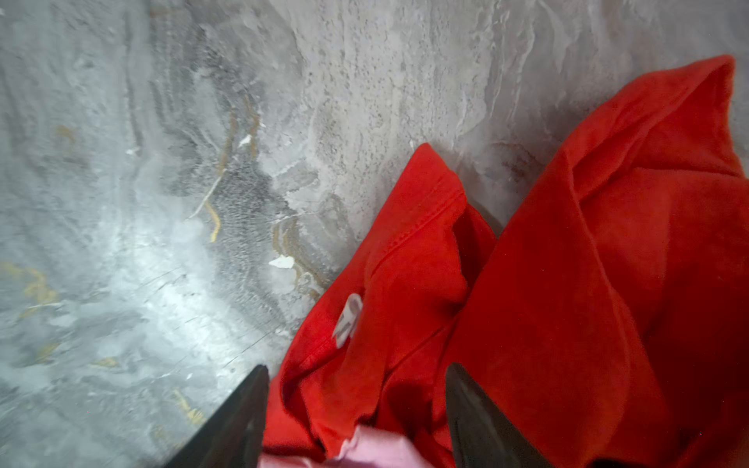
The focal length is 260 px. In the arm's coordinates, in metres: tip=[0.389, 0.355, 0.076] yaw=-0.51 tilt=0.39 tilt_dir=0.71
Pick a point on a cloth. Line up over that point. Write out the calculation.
Cloth: at (589, 314)
Spot straight below the gripper: (348, 348)
Gap right in the picture ≈ 0.086 m
Gap up in the picture ≈ 0.020 m
Picture right, in the arm's axes = (cos(yaw), sin(yaw)) = (cos(-0.51), sin(-0.51)) = (0.873, -0.488)
Picture up, in the arm's axes = (-sin(yaw), cos(yaw)) = (0.488, 0.873)
Move = gap right × picture right + gap up × picture up = 0.086 × (0.873, -0.488) + 0.020 × (0.488, 0.873) = (0.085, -0.025) m
Target = tip + move = (0.389, 0.355) + (0.085, -0.025) = (0.474, 0.330) m
Distance to move = √(0.085² + (-0.025)²) = 0.089 m
Lined up already (within 0.02 m)? 0.089 ≥ 0.02, so no
